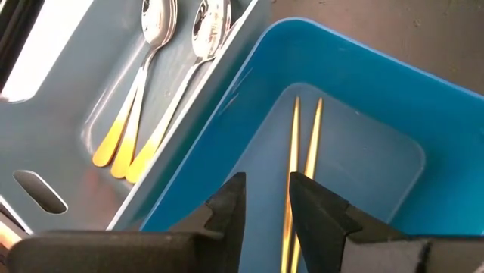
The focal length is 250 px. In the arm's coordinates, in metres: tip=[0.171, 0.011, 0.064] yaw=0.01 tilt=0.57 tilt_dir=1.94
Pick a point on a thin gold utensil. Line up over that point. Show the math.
Thin gold utensil: at (311, 158)
Spot straight below the gripper: (280, 182)
Offset right in the image ≈ 0.022 m
Offset up in the image ≈ 0.017 m
Image right, in the arm's axes = (cos(yaw), sin(yaw)) = (cos(0.01), sin(0.01)) = (1.000, 0.010)
Image up, in the arm's axes = (-sin(yaw), cos(yaw)) = (-0.010, 1.000)
Move = offset right · image right + offset up · image up = 0.022 · (1.000, 0.010) + 0.017 · (-0.010, 1.000) = (0.022, 0.017) m
New position = tip + move = (0.171, 0.011) + (0.022, 0.017) = (0.193, 0.028) m
Distance to move = √(0.022² + 0.017²) = 0.028 m
Lined up before moving (within 0.02 m)? 0.028 ≥ 0.02, so no
